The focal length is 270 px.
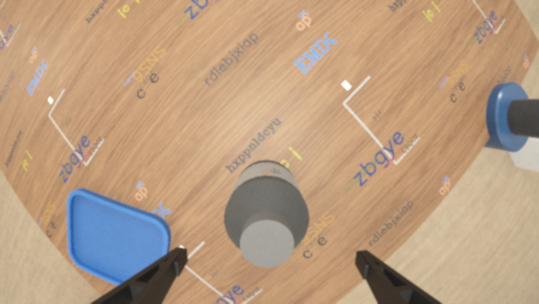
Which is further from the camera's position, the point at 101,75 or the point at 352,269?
the point at 352,269

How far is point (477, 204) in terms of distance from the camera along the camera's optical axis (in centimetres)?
122.1

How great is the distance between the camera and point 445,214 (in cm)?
122.2

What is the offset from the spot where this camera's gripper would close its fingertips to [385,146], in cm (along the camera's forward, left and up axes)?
(12.2, -11.7, 6.2)

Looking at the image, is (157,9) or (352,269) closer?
(157,9)

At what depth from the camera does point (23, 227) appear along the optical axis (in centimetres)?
120.2

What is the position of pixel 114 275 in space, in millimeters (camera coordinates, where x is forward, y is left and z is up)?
(267, 192, -152)

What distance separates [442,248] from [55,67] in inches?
68.47

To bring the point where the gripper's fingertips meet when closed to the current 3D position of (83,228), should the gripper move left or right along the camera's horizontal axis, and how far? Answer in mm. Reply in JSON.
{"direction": "left", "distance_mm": 226}

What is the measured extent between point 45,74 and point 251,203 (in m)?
0.305

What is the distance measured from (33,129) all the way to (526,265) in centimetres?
279.2

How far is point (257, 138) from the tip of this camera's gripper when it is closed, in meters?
0.139

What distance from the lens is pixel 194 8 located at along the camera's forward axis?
9.28 inches

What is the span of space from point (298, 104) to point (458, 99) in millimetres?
192

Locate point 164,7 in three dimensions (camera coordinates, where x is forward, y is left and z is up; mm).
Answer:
(235, 109, 150)

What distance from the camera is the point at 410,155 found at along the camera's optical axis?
0.257 meters

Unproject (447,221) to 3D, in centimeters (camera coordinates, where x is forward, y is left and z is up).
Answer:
(122.7, -99.3, -38.7)

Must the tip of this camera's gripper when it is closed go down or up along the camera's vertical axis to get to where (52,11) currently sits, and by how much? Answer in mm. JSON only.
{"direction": "up", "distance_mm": 236}

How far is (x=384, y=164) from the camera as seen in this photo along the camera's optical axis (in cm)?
25.8

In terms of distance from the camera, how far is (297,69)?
24.5 centimetres

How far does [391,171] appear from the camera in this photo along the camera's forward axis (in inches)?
10.20

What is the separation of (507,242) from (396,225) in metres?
1.904

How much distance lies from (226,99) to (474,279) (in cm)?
198.9

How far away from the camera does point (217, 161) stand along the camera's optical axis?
255mm
